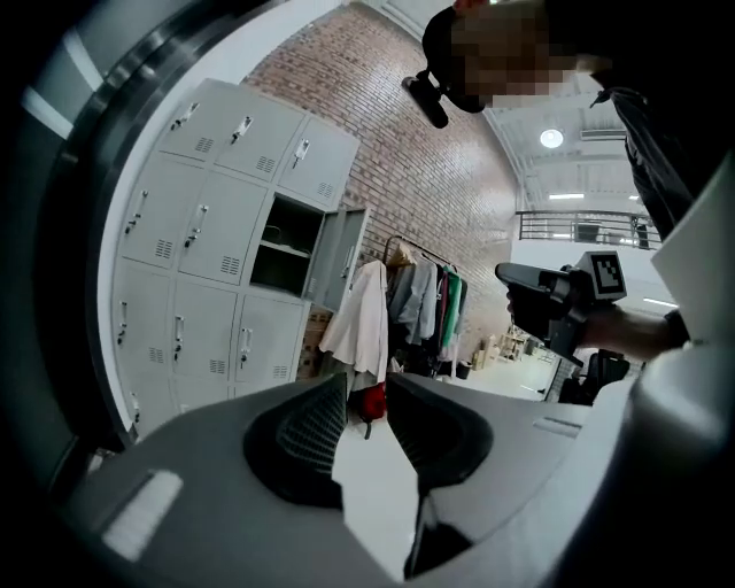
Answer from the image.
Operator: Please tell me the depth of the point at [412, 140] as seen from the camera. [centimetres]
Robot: 148.3cm
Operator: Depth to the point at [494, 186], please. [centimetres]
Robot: 273.8cm
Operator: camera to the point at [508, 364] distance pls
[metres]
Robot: 3.704m
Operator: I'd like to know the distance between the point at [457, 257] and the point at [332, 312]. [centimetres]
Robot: 185.5cm
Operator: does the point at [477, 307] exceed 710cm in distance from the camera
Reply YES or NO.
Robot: NO
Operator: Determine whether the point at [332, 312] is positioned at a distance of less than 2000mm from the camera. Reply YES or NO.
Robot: YES
